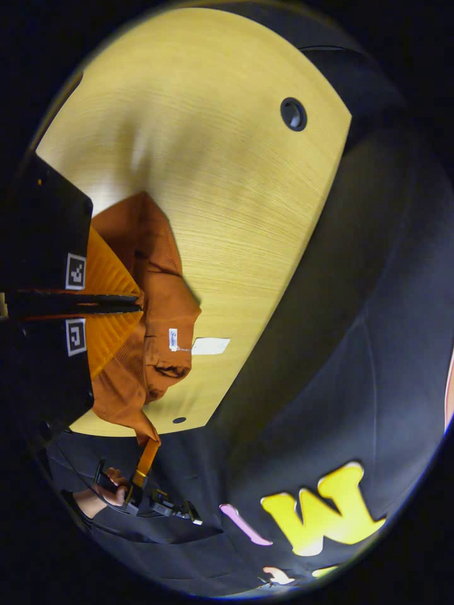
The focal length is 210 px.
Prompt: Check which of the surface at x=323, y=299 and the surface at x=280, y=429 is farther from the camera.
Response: The surface at x=280, y=429.

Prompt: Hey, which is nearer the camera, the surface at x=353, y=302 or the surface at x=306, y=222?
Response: The surface at x=353, y=302.

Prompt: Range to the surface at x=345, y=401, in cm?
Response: Approximately 24cm.

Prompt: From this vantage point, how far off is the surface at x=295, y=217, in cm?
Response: Approximately 30cm.

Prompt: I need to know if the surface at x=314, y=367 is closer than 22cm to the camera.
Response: No.

